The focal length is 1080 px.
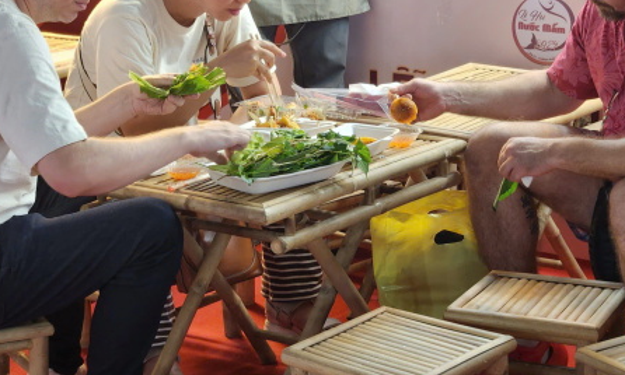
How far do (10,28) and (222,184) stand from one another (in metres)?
0.67

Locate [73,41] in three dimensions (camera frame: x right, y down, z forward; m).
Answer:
(-1.11, -0.68, 4.97)

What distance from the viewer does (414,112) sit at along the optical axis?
3398 mm

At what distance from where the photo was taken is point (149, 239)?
2721mm

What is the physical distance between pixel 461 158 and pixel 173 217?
3.95 ft

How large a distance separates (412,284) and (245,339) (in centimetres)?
76

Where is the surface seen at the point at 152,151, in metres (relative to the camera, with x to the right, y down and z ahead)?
(-0.39, -0.09, 2.60)

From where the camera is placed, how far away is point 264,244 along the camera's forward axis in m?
3.74

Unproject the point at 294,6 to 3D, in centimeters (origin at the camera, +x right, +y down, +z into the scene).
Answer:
(-7, -78, 460)

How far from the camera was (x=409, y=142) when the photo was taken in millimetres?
3177

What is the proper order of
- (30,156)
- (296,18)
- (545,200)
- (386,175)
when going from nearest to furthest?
(30,156), (386,175), (545,200), (296,18)

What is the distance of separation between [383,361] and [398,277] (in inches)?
37.6

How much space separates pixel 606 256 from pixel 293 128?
1.00 meters

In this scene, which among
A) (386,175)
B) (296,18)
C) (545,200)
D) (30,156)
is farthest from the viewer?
(296,18)

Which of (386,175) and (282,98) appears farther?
(282,98)

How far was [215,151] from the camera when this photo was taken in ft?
9.16

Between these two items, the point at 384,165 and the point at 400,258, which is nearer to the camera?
the point at 384,165

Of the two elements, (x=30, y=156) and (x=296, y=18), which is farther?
(x=296, y=18)

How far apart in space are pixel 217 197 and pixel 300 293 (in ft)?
3.79

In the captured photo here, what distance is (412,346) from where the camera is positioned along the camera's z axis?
2.63 meters

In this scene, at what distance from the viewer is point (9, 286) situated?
102 inches

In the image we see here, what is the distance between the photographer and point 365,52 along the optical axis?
4914mm

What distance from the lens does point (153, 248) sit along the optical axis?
2743 millimetres
